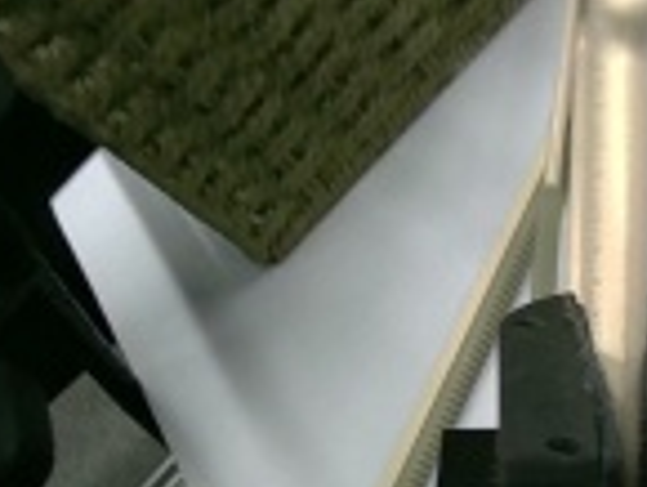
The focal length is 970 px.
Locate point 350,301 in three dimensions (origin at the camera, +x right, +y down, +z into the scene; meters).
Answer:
(0.009, 0.018, 0.294)

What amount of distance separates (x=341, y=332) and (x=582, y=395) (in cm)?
20.2

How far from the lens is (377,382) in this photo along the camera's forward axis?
10.49 inches

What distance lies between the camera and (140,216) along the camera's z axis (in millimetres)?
420

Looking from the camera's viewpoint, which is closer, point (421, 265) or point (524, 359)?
point (524, 359)

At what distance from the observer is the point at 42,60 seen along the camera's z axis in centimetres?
28.5

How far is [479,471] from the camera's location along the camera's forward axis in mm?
92

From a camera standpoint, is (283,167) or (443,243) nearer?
(443,243)

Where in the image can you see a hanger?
(604, 163)

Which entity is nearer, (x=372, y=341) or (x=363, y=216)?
(x=372, y=341)

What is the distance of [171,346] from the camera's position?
0.347 m

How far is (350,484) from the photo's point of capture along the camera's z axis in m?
0.251

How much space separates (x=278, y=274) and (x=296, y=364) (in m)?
0.043

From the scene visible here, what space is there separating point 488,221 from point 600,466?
0.648 feet

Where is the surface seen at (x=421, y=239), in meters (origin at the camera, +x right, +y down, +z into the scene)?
(0.030, -0.001, 0.288)

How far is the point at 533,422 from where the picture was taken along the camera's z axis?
84 mm

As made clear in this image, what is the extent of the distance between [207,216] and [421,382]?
0.098 meters

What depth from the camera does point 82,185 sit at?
0.475 metres
